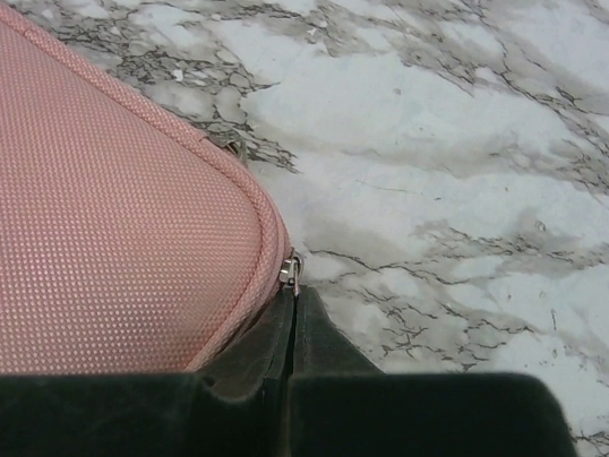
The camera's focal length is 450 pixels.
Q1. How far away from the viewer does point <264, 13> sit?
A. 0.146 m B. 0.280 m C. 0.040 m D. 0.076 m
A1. B

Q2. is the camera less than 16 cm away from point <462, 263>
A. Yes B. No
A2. B

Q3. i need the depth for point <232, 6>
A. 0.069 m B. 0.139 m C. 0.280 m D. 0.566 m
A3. C

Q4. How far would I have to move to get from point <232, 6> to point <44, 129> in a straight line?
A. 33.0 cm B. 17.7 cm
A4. B

